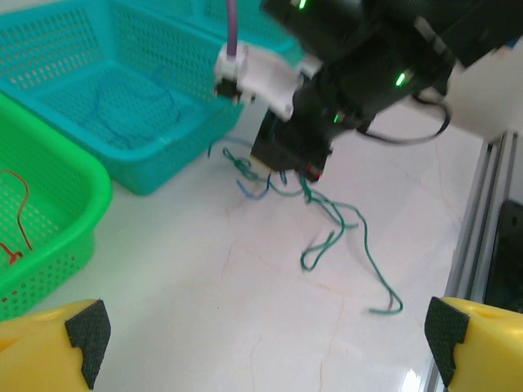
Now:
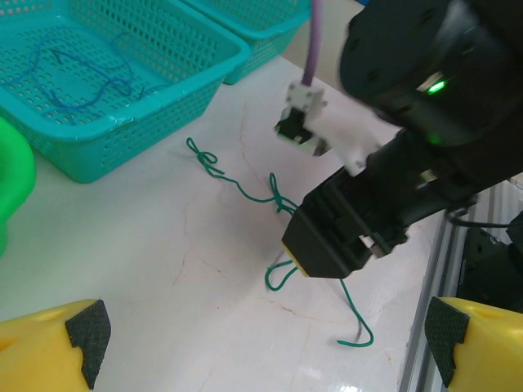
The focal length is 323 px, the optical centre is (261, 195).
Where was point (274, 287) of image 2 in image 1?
[309, 268]
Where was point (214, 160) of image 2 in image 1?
[248, 164]
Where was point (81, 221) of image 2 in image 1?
[145, 225]
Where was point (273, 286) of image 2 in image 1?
[308, 266]
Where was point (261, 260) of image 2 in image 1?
[296, 246]
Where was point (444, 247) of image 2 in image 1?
[476, 222]
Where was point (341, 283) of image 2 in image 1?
[371, 261]
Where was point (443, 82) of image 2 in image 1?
moved
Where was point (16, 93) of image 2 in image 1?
[86, 130]
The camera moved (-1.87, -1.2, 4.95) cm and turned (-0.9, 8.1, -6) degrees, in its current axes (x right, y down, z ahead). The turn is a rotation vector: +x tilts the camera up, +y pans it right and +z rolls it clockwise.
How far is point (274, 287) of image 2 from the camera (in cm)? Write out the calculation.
Match in image 1: (309, 268)
Lens distortion: small
With the camera's turn undone = (309, 268) rotated by (0.9, -8.1, 6) degrees = (255, 264)
Shift in y = 264 - 287 = -23 px
Pixels from centre = 264 - 195 = 69 px
Depth = (focal length * move down - pixels from centre * move ahead) / shift = (323 * (-1.2) - 69 * 4.95) / (-23) = (-387.6 - 341.55) / (-23) = -729.15 / (-23) = 31.7 cm
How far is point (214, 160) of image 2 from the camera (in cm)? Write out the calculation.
Match in image 1: (248, 164)
Lens distortion: small
With the camera's turn undone = (248, 164) rotated by (0.9, -8.1, 6) degrees = (205, 155)
Shift in x = 205 - 214 = -9 px, too small to triangulate
Depth by eye ≈ 39.7 cm
